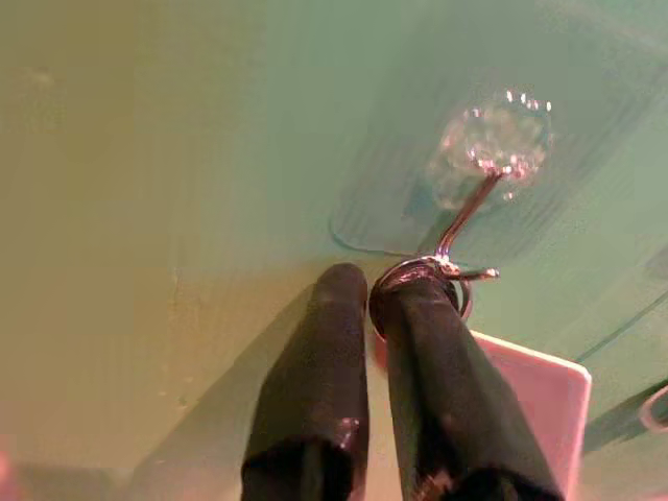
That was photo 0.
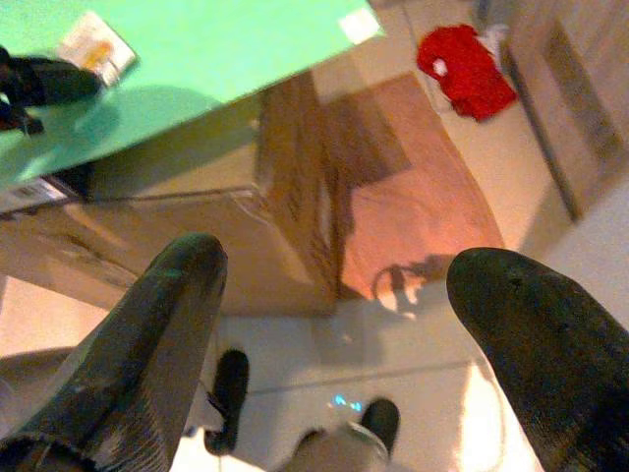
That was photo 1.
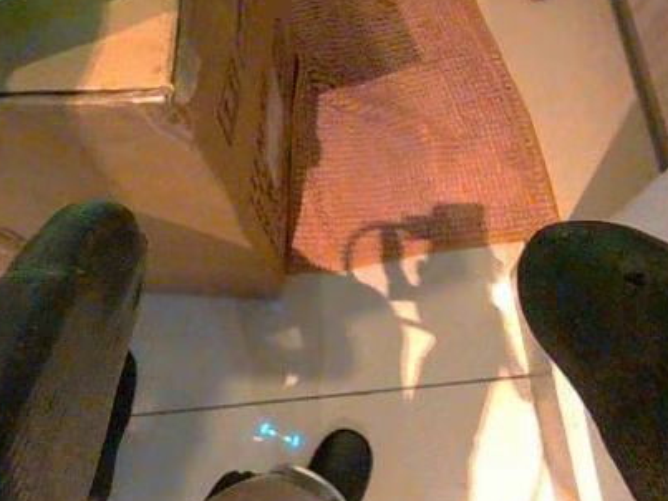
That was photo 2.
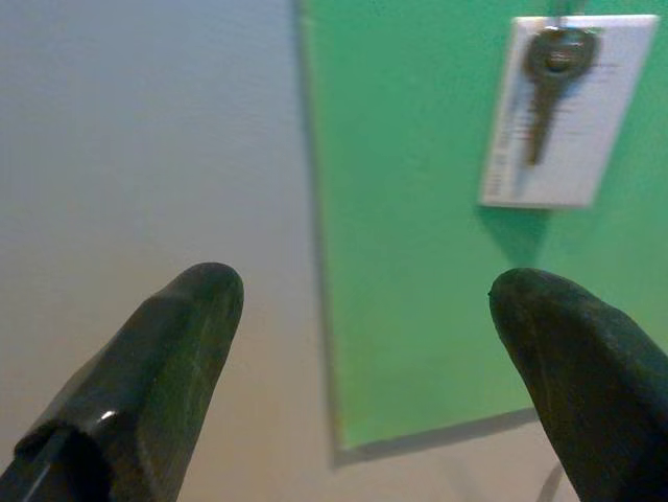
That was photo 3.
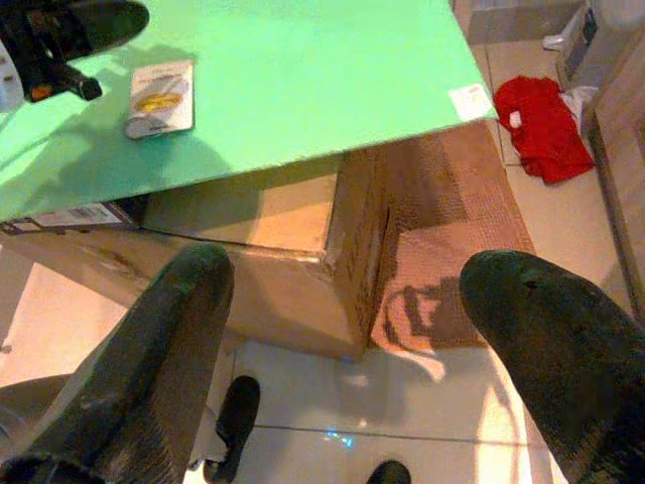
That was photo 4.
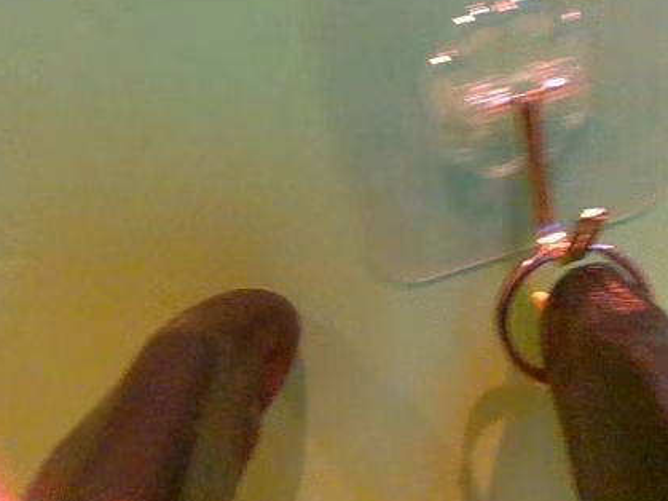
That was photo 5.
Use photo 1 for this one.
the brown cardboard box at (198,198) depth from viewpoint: 32.2 cm
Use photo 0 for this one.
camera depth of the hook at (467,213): 9.8 cm
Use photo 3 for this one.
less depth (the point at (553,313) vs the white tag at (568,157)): the point at (553,313)
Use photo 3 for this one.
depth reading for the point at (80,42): 13.5 cm
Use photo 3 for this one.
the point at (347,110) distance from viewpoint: 16.5 cm
